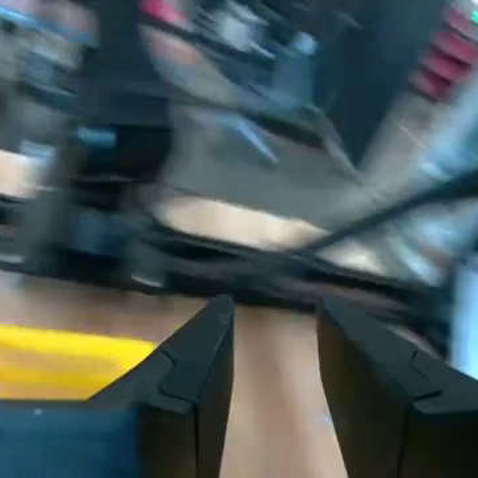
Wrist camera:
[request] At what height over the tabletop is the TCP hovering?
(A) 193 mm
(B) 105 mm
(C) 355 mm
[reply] (A) 193 mm
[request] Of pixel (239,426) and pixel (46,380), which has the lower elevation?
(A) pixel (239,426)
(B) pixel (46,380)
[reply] (A) pixel (239,426)
